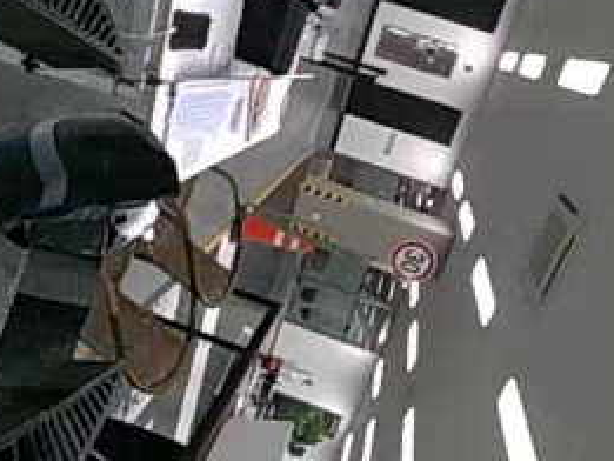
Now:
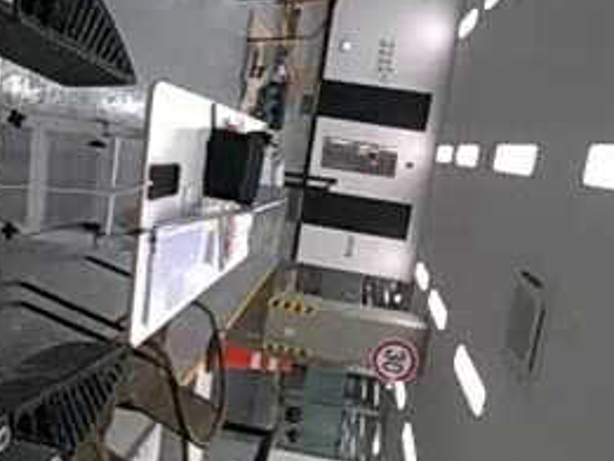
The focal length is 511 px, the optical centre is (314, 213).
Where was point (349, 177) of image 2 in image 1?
[401, 71]
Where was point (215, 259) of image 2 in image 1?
[241, 129]
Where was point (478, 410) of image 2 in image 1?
[485, 321]
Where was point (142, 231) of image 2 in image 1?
[160, 82]
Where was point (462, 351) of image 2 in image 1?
[481, 264]
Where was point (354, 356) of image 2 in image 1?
[378, 251]
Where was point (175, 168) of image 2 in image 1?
[205, 20]
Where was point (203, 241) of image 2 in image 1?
[230, 107]
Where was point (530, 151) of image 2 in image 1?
[601, 70]
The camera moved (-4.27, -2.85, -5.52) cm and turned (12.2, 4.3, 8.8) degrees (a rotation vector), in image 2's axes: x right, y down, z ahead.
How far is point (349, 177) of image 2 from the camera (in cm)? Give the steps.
In image 1: (401, 71)
Lens distortion: small
Without the rotation = (401, 71) rotated by (-12.2, -4.3, -8.8) degrees = (346, 176)
Shift in x = 346 - 349 = -3 px, too small to triangulate
Estimated depth ≈ 902.1 cm
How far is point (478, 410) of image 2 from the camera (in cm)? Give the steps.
In image 1: (485, 321)
Lens distortion: small
Without the rotation = (485, 321) rotated by (-12.2, -4.3, -8.8) degrees = (476, 411)
Shift in x = 476 - 478 = -2 px, too small to triangulate
Estimated depth ≈ 488.1 cm
